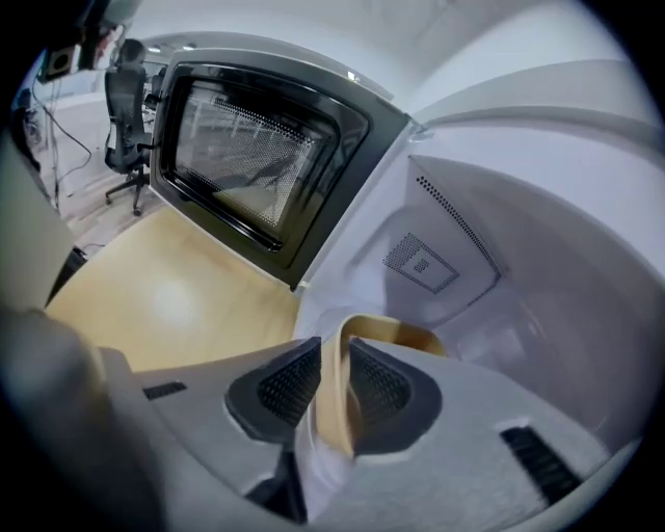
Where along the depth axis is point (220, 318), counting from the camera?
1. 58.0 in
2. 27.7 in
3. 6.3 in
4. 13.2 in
3

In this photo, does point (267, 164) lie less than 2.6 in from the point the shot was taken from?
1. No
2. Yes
1

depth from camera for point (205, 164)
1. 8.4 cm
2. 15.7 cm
2

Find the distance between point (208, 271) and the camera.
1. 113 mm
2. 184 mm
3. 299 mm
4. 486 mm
2

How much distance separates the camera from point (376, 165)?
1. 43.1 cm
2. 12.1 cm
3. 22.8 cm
2

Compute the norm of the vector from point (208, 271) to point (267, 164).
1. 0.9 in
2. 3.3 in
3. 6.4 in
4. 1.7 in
3

